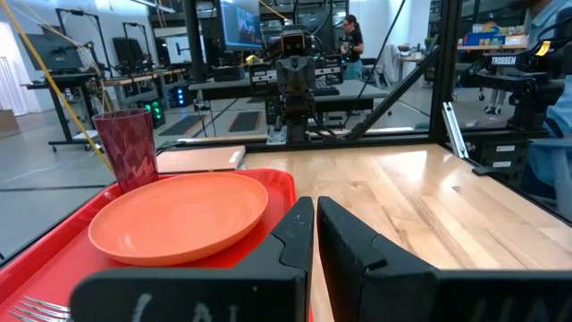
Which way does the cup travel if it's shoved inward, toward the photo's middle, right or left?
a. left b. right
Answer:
b. right
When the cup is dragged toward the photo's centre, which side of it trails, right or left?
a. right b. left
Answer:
b. left
